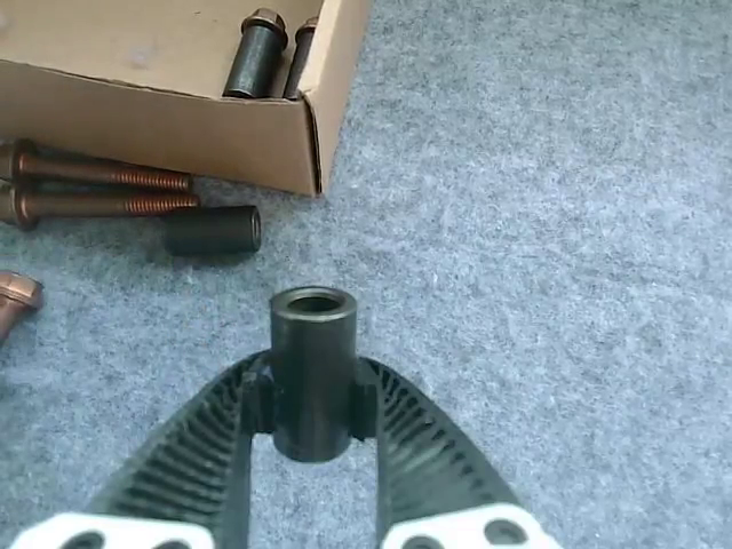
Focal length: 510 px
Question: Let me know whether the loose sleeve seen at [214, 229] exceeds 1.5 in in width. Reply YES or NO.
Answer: NO.

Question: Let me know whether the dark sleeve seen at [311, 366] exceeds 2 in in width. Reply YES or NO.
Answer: NO.

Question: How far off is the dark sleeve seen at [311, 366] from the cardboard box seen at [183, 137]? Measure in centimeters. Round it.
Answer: 11 cm.

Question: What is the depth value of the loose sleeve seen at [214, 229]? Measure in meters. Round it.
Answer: 0.19 m.

